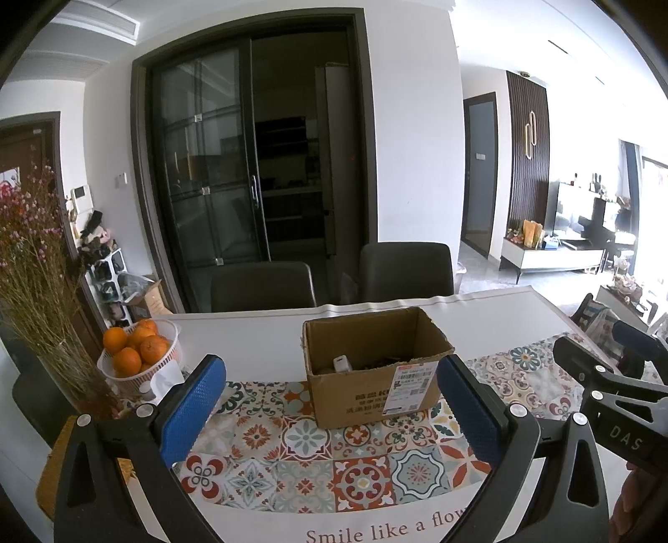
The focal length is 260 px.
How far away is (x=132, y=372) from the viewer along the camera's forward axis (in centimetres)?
42.9

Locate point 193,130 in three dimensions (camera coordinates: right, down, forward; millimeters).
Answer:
(-887, -990, 1269)

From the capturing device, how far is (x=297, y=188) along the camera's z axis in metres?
3.141

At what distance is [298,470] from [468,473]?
0.289m

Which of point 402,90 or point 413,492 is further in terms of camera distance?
point 402,90

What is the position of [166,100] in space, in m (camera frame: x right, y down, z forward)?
(-1.097, -1.228, 1.112)

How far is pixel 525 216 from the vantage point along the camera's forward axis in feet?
7.456

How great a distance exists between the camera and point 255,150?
4.511 feet

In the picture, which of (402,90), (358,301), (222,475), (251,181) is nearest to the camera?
(222,475)

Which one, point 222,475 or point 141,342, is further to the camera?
point 141,342

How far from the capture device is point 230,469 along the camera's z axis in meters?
0.339

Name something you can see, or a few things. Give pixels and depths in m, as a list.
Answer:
- white table [259, 338]: 0.674 m
- patterned tile-print runner [309, 439]: 0.404 m
- open cardboard box [376, 376]: 0.361 m

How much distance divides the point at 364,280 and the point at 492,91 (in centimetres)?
308.1

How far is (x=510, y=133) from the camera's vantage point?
1886mm

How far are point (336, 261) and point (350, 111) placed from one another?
1076 millimetres

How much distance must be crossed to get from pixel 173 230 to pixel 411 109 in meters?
1.773

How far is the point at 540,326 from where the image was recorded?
0.595m

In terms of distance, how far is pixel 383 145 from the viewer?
4.316 ft
